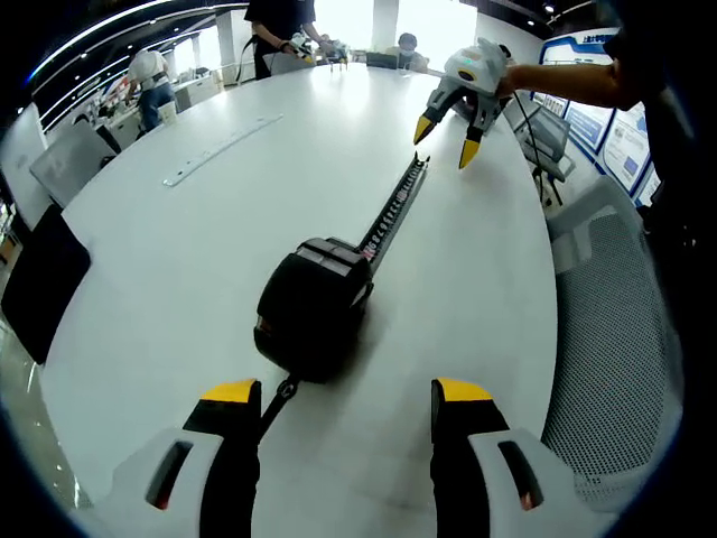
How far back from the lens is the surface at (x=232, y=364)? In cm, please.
The camera is 16.3 cm from the surface at (x=232, y=364).
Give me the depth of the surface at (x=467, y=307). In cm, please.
Maybe 20.7 cm.
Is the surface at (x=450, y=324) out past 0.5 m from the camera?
no
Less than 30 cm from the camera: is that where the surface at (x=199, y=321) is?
yes
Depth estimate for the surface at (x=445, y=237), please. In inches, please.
Close to 10.1 in.
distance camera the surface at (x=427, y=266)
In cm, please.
Roughly 23.0 cm.
